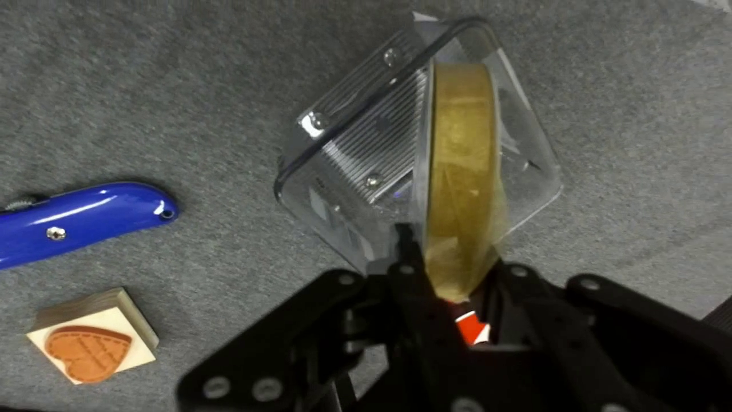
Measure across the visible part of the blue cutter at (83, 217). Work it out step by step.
Physical size ~ 3.0 cm
Opposite edges: (77, 190), (90, 244)
Size in the image = sqrt((90 - 77)**2 + (244 - 190)**2) = 56 px
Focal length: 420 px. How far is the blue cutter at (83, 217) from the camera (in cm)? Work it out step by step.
Distance from the camera = focal length * physical size / size in the image = 420 * 3.0 / 56 = 22.5 cm
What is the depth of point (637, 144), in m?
0.31
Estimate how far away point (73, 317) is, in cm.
24.9
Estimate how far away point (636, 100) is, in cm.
29.0
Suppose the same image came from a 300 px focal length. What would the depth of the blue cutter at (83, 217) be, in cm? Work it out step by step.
Distance from the camera = focal length * physical size / size in the image = 300 * 3.0 / 56 = 16.1 cm
